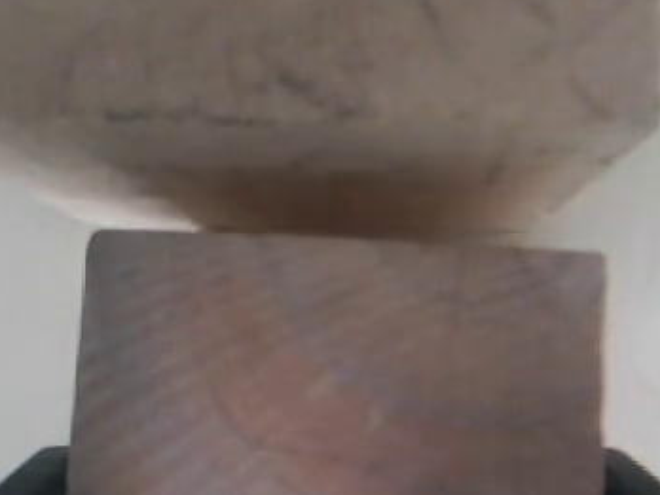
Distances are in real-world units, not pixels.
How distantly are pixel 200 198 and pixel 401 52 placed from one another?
2.03 inches

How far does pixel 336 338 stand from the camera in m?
0.095

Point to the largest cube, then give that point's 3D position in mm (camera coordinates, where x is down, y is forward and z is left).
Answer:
[262, 10], at (-23, 91, 7)

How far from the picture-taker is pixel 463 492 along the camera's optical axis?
0.092m

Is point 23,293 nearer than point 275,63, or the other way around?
point 275,63

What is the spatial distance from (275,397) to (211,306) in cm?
1.2

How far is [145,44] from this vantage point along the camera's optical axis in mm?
91

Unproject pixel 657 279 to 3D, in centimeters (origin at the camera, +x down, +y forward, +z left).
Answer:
(0.6, 16.4, -5.7)

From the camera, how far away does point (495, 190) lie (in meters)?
0.126

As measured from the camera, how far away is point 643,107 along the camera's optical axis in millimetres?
88

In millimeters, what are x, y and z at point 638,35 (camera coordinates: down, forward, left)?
(-20, 89, -29)

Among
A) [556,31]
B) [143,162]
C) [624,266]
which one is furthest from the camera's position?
[624,266]

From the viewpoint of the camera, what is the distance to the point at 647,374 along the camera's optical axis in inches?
6.38

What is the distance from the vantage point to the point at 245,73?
90 millimetres

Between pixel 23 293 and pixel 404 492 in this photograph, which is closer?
pixel 404 492

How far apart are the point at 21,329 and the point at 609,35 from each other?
0.123 m

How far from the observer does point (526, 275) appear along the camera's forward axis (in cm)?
9.6
